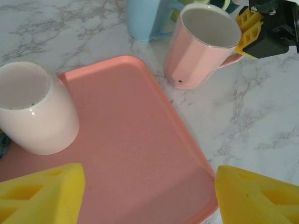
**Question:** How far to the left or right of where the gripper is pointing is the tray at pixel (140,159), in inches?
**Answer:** 0.6 inches left

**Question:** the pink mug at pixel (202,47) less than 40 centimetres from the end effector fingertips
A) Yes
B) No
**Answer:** A

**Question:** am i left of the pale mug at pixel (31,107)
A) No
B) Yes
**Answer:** A

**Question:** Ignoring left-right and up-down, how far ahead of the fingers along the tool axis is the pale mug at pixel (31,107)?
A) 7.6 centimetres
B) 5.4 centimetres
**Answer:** A

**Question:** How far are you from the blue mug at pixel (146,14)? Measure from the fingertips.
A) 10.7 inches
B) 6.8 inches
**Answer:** A

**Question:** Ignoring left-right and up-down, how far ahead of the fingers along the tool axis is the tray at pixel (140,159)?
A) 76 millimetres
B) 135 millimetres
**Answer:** B

